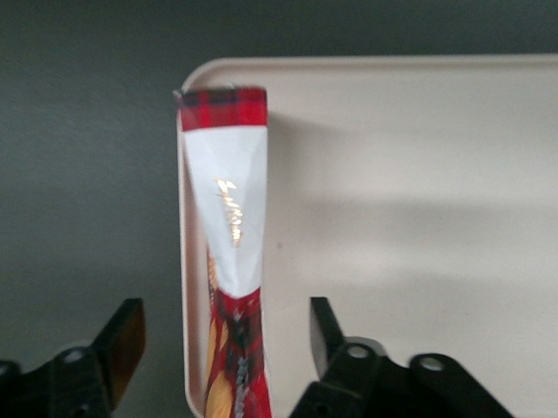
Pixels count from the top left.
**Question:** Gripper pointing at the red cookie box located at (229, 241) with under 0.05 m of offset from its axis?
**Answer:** Yes

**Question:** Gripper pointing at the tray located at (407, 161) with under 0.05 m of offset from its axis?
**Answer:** No

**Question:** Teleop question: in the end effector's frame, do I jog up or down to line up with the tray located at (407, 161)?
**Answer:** To aim directly at the tray located at (407, 161), the end effector must shift, in its own frame, up.

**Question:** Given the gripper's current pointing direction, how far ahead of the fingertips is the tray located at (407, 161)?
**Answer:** In the pointing direction, the distance still to close between the jaws and the tray located at (407, 161) is 11.6 cm.

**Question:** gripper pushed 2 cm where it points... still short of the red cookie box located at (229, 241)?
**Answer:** No

